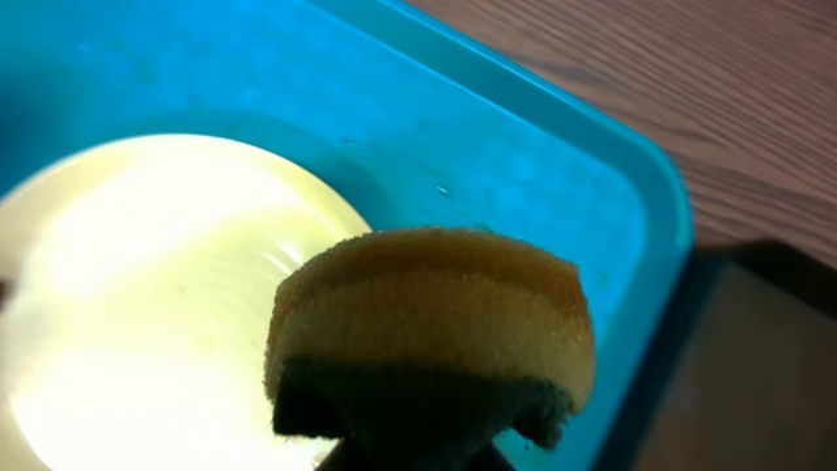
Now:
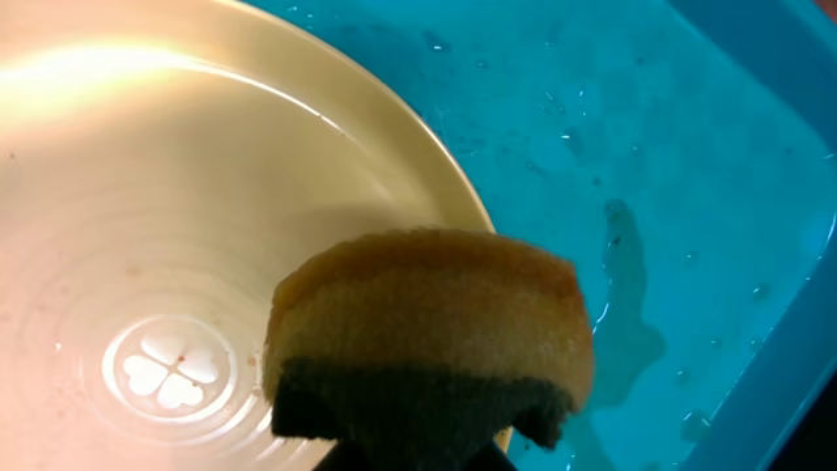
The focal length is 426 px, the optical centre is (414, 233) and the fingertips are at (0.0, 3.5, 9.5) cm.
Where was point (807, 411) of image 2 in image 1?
[650, 342]
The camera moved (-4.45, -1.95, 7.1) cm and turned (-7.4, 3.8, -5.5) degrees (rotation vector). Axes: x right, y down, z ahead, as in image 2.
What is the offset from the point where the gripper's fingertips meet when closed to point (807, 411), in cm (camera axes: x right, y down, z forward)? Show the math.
Match in image 1: (650, 342)
Lens distortion: small
Without the rotation = (650, 342) rotated by (7.4, -3.8, 5.5) degrees = (601, 302)
Shift in x = 601 − 807 = -206 px
Pixels from centre = 601 − 414 = 187 px
Depth = (focal length × move right − pixels from centre × move ahead) / shift = (426 × (-4.45) − 187 × 7.1) / (-206) = (-1895.7 − 1327.7) / (-206) = -3223.4 / (-206) = 15.6 cm
Right of the camera = (x − centre x) × depth / focal length = (807 − 414) × 15.6 / 426 = 14.4 cm
Down from the camera = (y − centre y) × depth / focal length = (411 − 233) × 15.6 / 426 = 6.5 cm
From the fingertips = (right, down, depth) − fingertips = (14.4, 6.5, 15.6) − (0.0, 3.5, 9.5) = (14.4, 3.0, 6.1) cm
If I closed now, would that point be between the fingertips? no
